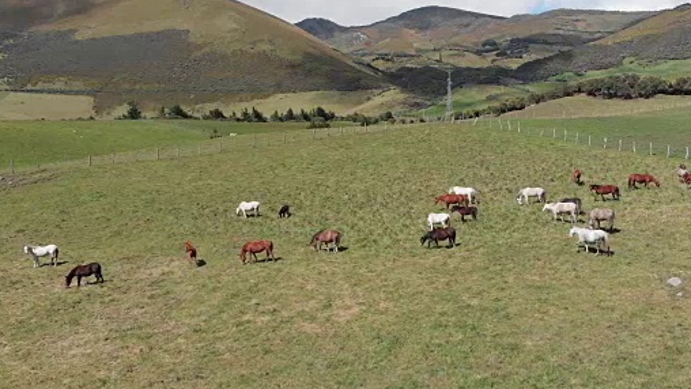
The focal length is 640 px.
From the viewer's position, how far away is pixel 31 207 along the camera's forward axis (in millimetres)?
44561

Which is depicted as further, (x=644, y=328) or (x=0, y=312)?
(x=0, y=312)

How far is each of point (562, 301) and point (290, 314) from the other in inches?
392

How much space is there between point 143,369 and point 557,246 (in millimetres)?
18624

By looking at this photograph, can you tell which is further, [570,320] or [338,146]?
[338,146]

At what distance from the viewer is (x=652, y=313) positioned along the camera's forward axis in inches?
840

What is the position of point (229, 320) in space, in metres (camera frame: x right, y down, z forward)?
(-4.36, 4.72, 24.34)

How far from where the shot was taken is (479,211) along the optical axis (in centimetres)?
3743

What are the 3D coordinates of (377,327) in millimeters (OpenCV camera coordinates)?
(1120, 4625, 22555)

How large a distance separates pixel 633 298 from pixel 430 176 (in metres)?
24.5

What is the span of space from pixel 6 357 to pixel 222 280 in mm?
8898

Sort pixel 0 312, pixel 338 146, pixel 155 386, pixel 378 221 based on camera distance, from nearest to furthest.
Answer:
1. pixel 155 386
2. pixel 0 312
3. pixel 378 221
4. pixel 338 146

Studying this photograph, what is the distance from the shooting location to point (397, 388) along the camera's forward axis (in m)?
18.5

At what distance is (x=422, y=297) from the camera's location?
81.6ft

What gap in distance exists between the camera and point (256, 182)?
47.6m

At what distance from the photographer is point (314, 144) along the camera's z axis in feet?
197

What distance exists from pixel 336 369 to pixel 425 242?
539 inches

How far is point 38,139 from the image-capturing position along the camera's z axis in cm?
7828

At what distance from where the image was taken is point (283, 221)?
3884 centimetres

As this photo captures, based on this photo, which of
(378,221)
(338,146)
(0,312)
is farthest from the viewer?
(338,146)

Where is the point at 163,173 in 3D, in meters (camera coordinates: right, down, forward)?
(-14.74, -1.72, 52.39)

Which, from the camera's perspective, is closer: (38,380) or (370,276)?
(38,380)

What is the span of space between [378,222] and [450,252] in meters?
6.99
